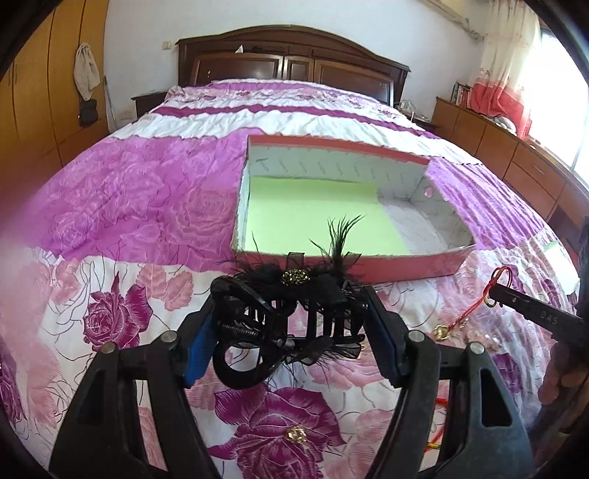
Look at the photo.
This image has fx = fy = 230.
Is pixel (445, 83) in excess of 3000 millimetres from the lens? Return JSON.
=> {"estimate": false}
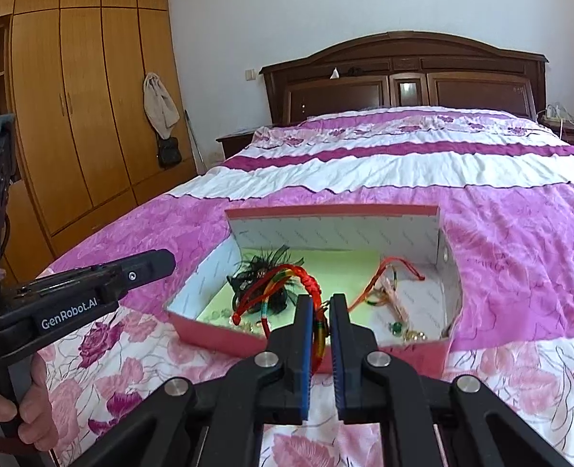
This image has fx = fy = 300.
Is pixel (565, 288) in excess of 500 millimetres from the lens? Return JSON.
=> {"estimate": false}
